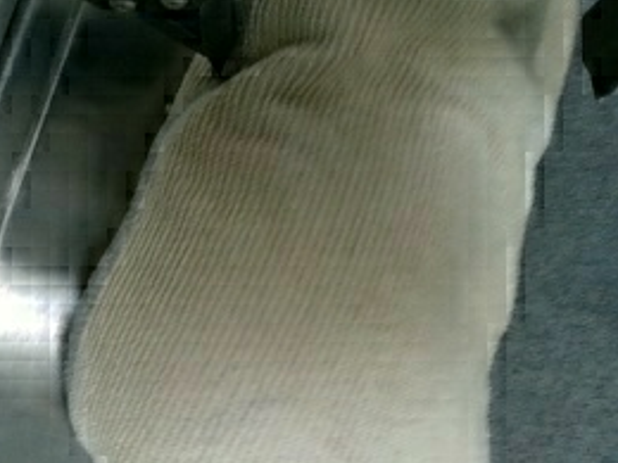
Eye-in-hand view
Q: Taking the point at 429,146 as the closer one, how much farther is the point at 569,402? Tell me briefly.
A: 20.4 cm.
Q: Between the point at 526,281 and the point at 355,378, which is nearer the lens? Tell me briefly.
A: That would be the point at 355,378.
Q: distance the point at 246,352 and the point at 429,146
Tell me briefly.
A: My estimate is 6.1 cm.
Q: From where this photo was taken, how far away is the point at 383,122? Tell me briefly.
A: About 16.2 cm from the camera.
